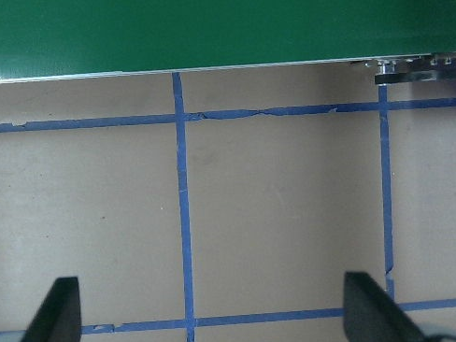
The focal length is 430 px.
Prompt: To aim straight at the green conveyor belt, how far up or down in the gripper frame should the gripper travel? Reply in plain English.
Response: About 0.150 m up.

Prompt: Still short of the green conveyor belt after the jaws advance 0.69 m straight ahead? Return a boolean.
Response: False

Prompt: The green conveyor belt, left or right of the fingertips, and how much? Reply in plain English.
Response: Something like 0.151 m left.

